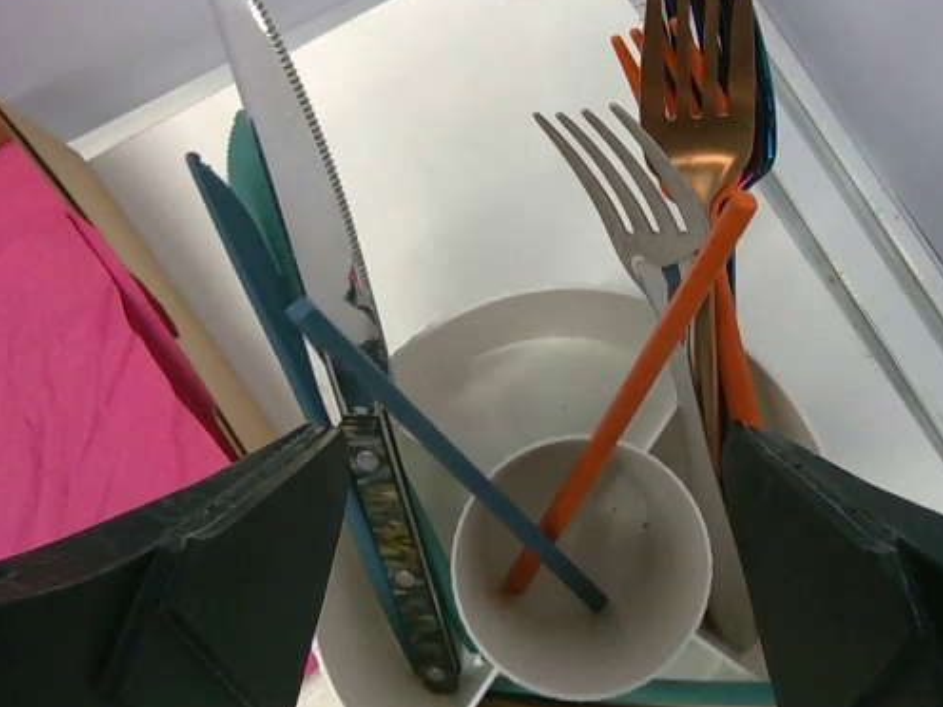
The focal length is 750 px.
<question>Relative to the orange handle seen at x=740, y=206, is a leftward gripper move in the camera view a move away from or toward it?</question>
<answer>Away from</answer>
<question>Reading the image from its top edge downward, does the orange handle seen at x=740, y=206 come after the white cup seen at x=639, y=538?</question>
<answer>No</answer>
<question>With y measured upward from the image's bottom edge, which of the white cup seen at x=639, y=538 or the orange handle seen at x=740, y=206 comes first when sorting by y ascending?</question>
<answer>The white cup</answer>
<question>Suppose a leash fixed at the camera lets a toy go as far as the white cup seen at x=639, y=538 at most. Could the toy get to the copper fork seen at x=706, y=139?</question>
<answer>Yes</answer>
